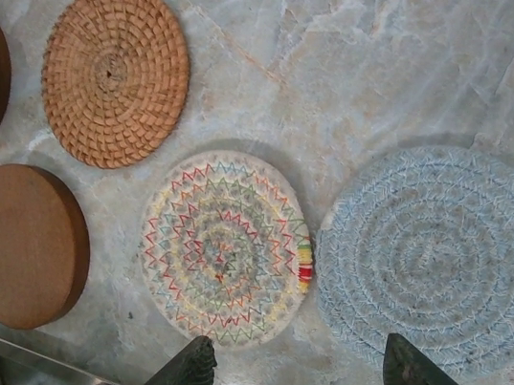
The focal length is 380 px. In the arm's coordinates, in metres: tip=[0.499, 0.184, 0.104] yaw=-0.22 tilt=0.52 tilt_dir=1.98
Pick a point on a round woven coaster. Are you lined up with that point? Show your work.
Round woven coaster: at (116, 69)
Spot straight below the gripper: (357, 284)
Offset right in the image ~ -0.140 m
Offset up in the image ~ 0.118 m
Image right, in the arm's axes = (cos(yaw), sin(yaw)) = (cos(-0.22), sin(-0.22)) = (0.976, -0.218)
Image up, in the arm's axes = (-sin(yaw), cos(yaw)) = (0.218, 0.976)
Move = offset right * image right + offset up * image up = -0.140 * (0.976, -0.218) + 0.118 * (0.218, 0.976) = (-0.111, 0.146) m
Target = tip + move = (0.499, 0.184) + (-0.111, 0.146) = (0.388, 0.330) m
Distance to move = sqrt((-0.111)**2 + 0.146**2) = 0.183 m
Lined up (within 0.02 m)? 0.183 >= 0.02, so no
